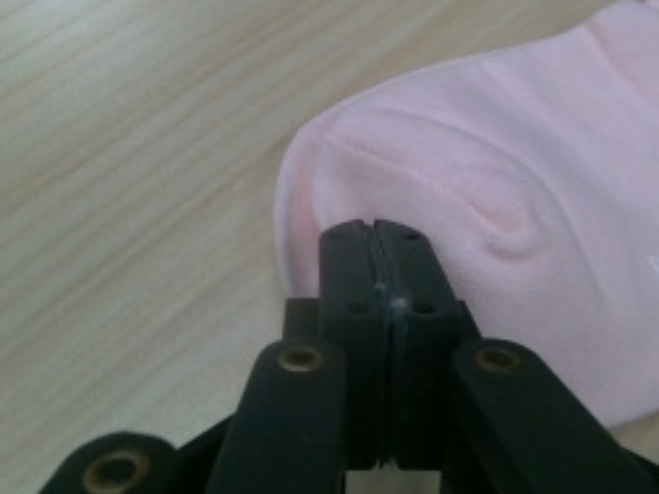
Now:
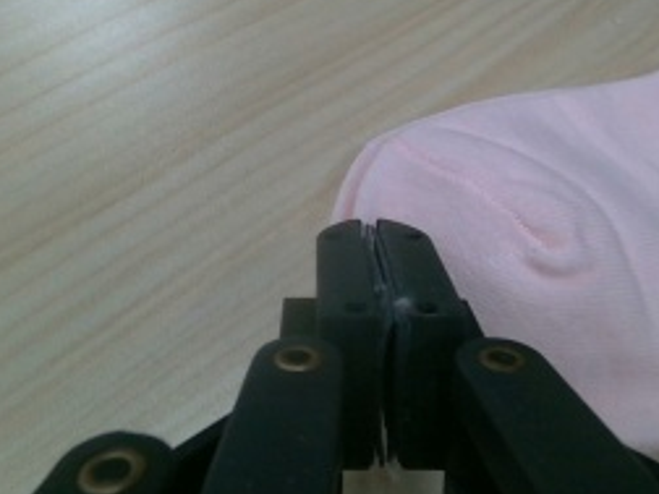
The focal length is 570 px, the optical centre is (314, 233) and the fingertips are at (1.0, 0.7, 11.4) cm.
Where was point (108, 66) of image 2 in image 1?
[69, 27]
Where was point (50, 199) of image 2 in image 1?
[23, 163]
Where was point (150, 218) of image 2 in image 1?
[120, 175]
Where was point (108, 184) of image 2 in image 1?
[77, 145]
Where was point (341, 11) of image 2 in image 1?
out of view
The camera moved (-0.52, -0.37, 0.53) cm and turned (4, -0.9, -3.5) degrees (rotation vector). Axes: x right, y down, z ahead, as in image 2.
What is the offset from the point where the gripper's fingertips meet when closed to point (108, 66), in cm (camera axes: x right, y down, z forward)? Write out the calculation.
Same point in image 1: (69, 27)
Lens distortion: small
Without the rotation = (69, 27) rotated by (-4, 0.9, 3.5) degrees = (96, 58)
Parallax in x = 96 - 108 = -12 px
Pixels from centre = 96 - 314 = -218 px
Depth = (focal length · move right - pixels from centre · move ahead) / parallax = (570 · (-0.52) - (-218) · 0.53) / (-12) = (-296.4 - (-115.54)) / (-12) = -180.86 / (-12) = 15.1 cm
Right of the camera = (x - centre x) · depth / focal length = (108 - 314) · 15.1 / 570 = -5.5 cm
Down from the camera = (y - centre y) · depth / focal length = (66 - 233) · 15.1 / 570 = -4.4 cm
From the fingertips = (right, down, depth) - fingertips = (-5.5, -4.4, 15.1) - (1.0, 0.7, 11.4) = (-6.5, -5.1, 3.7) cm
Between the fingers? no
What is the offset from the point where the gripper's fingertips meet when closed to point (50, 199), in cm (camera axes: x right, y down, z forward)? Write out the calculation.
Same point in image 1: (23, 163)
Lens distortion: small, but there's too little parallax to triangulate reliably
Estimated depth ≈ 12.8 cm
Right of the camera = (x - centre x) · depth / focal length = (50 - 314) · 12.8 / 570 = -5.9 cm
Down from the camera = (y - centre y) · depth / focal length = (199 - 233) · 12.8 / 570 = -0.8 cm
From the fingertips = (right, down, depth) - fingertips = (-5.9, -0.8, 12.8) - (1.0, 0.7, 11.4) = (-6.9, -1.5, 1.4) cm
Between the fingers? no
